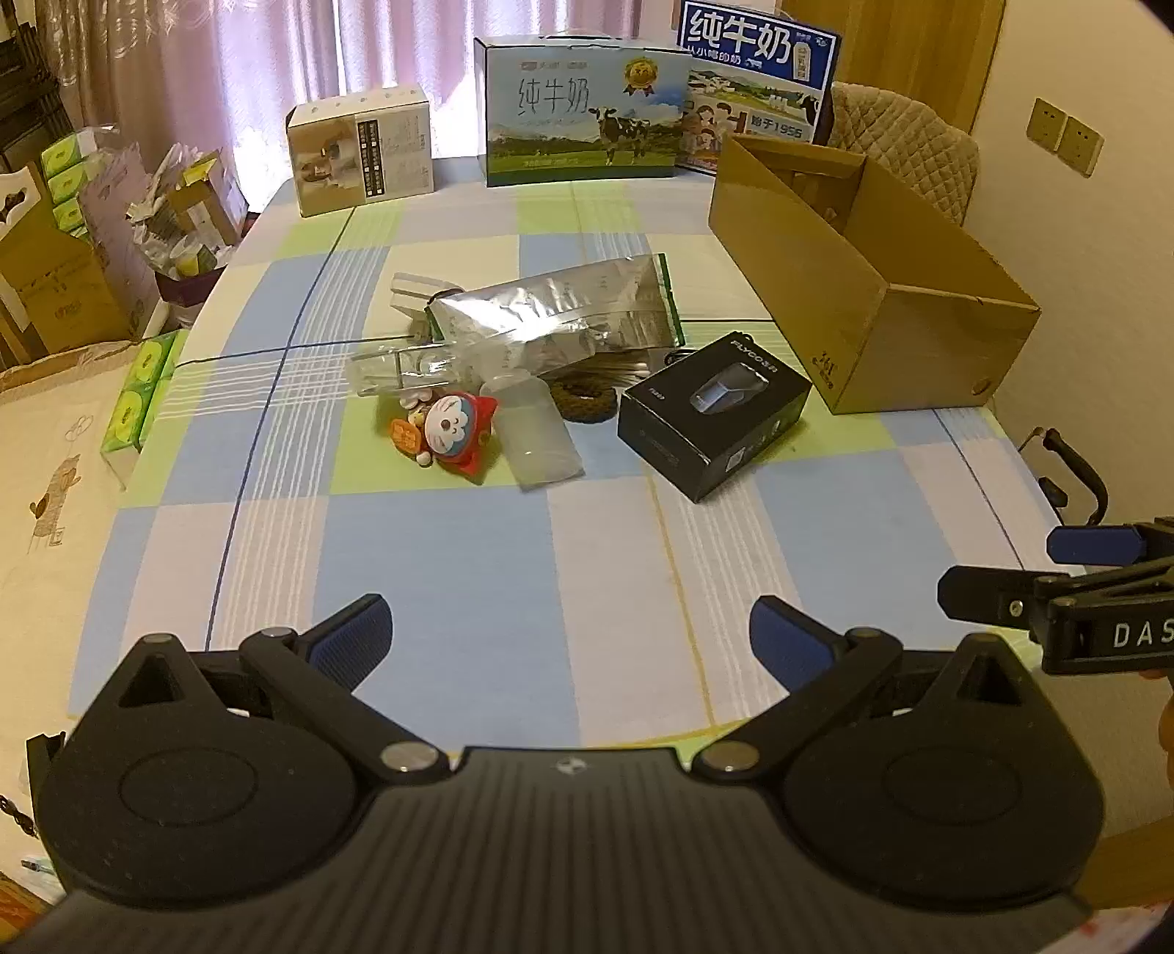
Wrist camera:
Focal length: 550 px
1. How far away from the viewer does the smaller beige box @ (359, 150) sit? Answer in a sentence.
The range from the camera to the smaller beige box @ (359, 150) is 56.2 cm.
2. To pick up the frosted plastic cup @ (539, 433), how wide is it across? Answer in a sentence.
The real-world width of the frosted plastic cup @ (539, 433) is close to 4.7 cm.
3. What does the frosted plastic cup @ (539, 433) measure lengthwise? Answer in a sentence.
End to end, the frosted plastic cup @ (539, 433) spans about 8.5 cm.
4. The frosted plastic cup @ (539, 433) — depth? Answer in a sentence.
Measured from the camera, the frosted plastic cup @ (539, 433) is 38.1 cm away.
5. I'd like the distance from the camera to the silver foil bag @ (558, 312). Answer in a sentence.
The distance between the lens and the silver foil bag @ (558, 312) is 39.0 cm.
